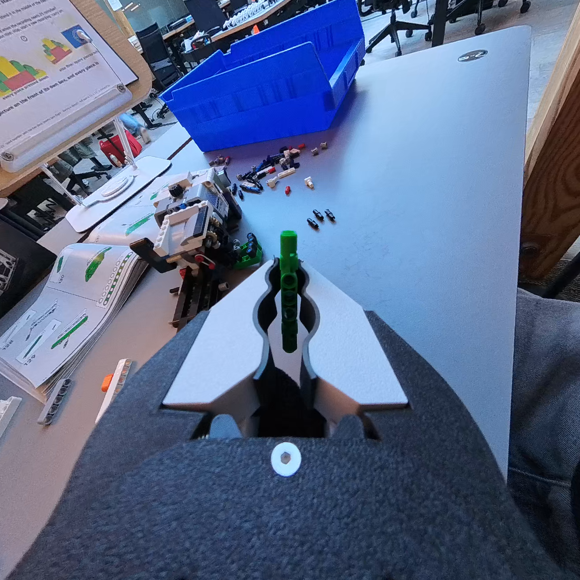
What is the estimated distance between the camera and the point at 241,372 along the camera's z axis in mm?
72

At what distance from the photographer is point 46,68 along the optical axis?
0.356 meters

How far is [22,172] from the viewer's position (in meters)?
0.349

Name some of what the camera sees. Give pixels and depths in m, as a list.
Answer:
- grey table [423, 219]: 0.213 m
- long green lego beam [288, 301]: 0.119 m
- wooden post [552, 157]: 0.567 m
- printed sheet [53, 72]: 0.360 m
- open instruction booklet [72, 307]: 0.306 m
- blue bin [266, 91]: 0.345 m

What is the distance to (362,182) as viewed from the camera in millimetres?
271

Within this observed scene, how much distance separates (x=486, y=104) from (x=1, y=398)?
0.621 m

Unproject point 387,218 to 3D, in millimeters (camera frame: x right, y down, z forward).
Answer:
(91, -67, 228)

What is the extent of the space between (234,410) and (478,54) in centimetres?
54.9

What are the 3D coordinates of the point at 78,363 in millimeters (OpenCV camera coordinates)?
(-218, 76, 250)

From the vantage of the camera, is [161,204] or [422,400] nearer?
[422,400]

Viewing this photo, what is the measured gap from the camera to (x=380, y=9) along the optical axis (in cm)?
227.4

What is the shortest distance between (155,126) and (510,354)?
206.88 inches

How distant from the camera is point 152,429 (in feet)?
0.191

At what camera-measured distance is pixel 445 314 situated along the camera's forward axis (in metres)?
0.162

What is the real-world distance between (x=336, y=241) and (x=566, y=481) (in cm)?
25.4

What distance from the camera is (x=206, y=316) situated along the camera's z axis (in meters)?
0.094

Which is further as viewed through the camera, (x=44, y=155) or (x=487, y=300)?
(x=44, y=155)

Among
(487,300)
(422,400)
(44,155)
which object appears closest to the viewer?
(422,400)
